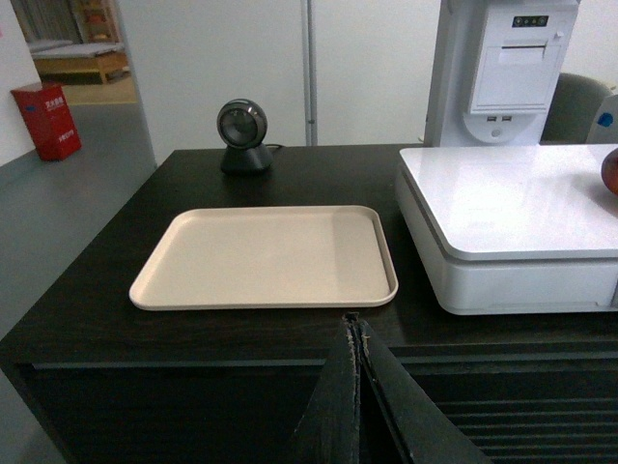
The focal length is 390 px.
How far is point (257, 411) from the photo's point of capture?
0.408 metres

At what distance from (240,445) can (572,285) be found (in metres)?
0.382

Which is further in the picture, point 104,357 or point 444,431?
point 104,357

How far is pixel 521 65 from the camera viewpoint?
55.9 centimetres

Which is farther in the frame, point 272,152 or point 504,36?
point 272,152

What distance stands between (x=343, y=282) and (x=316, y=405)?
15.14 inches

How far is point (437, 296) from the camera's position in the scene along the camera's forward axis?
0.393 metres

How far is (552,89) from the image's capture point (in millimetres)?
589

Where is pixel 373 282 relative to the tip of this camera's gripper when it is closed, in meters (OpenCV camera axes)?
(0.054, 0.026, 0.351)

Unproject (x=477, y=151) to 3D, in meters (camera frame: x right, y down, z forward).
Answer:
(0.232, -0.130, 0.568)

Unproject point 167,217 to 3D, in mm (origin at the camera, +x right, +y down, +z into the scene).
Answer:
(-238, -37, 611)

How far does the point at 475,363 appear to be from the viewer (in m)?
0.375

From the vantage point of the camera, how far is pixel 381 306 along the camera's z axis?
16.54 inches

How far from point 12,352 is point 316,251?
13.44 inches

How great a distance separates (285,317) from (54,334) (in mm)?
238

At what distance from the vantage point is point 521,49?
549 millimetres

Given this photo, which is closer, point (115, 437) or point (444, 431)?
point (444, 431)

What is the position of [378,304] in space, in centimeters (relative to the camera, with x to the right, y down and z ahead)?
(6.3, 6.9, 41.4)

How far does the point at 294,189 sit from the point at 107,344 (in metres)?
0.390

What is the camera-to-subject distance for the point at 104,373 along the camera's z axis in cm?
39.6

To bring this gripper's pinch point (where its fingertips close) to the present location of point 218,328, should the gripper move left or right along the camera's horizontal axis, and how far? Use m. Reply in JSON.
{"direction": "left", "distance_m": 0.112}

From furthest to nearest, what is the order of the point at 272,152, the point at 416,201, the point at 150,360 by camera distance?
the point at 272,152
the point at 416,201
the point at 150,360

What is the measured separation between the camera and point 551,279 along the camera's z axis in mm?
361

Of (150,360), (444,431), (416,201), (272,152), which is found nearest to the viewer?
(444,431)

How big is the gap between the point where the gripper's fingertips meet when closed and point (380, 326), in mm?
307

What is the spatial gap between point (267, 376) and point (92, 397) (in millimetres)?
195

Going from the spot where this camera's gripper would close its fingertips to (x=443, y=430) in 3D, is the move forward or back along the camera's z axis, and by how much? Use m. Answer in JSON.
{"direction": "back", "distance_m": 0.035}
